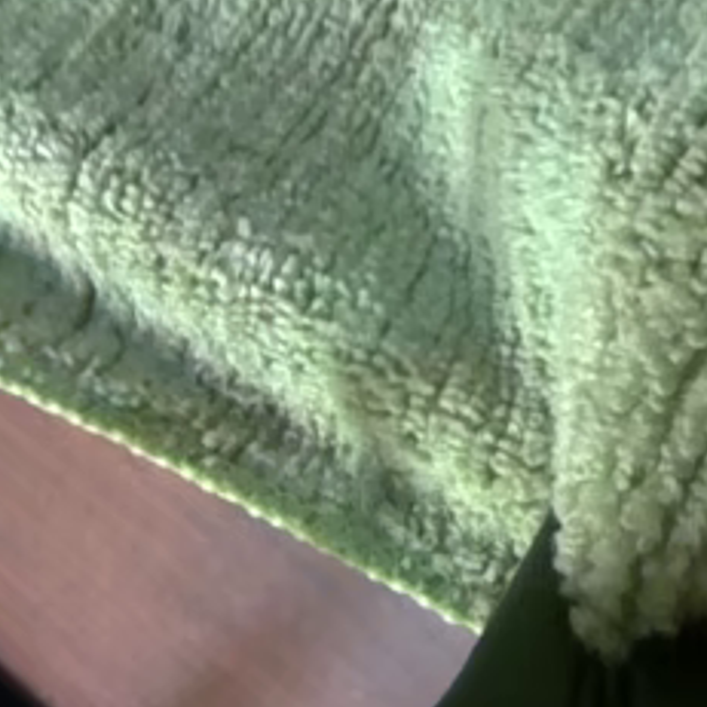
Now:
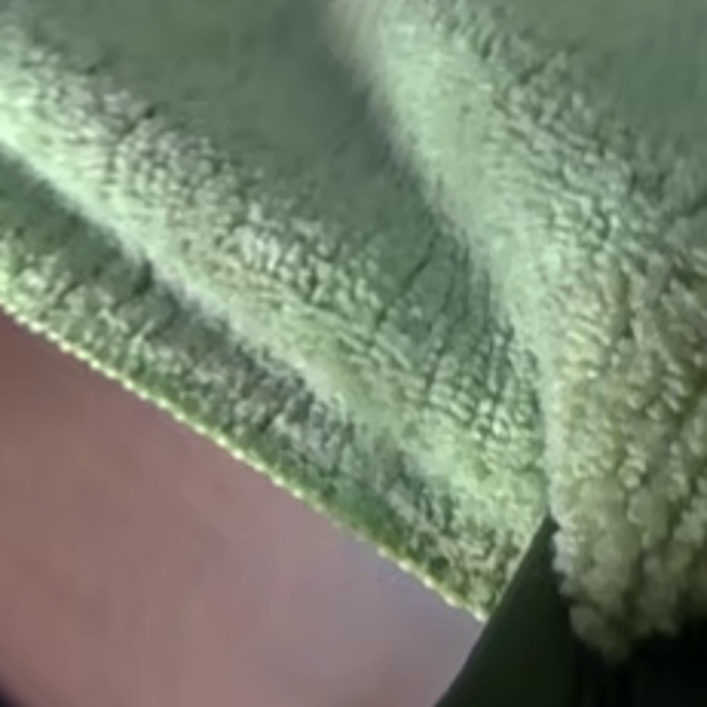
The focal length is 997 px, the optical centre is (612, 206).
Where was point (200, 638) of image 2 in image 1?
[99, 565]
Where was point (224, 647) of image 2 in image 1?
[122, 575]
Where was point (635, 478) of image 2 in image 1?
moved
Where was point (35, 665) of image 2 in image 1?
out of view
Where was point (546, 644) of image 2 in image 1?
on the gripper
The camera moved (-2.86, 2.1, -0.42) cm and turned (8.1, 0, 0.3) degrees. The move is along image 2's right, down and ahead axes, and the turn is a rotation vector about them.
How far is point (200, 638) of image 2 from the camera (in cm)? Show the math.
Match in image 1: (99, 565)
Lens distortion: small
Corrected for the turn = (99, 565) rotated by (-8.1, 0, -0.3) degrees = (68, 737)
Parallax in x = 68 - 200 = -132 px
Pixels from centre = 68 - 612 = -544 px
Depth = (focal length * move right - pixels from centre * move ahead) / parallax = (997 * (-2.86) - (-544) * (-0.42)) / (-132) = (-2851.42 - 228.48) / (-132) = -3079.9 / (-132) = 23.3 cm
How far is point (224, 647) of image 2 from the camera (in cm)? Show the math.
Match in image 1: (122, 575)
Lens distortion: small
Corrected for the turn = (122, 575) rotated by (-8.1, 0, -0.3) degrees = (92, 748)
Parallax in x = 92 - 224 = -132 px
Pixels from centre = 92 - 612 = -520 px
Depth = (focal length * move right - pixels from centre * move ahead) / parallax = (997 * (-2.86) - (-520) * (-0.42)) / (-132) = (-2851.42 - 218.4) / (-132) = -3069.82 / (-132) = 23.3 cm
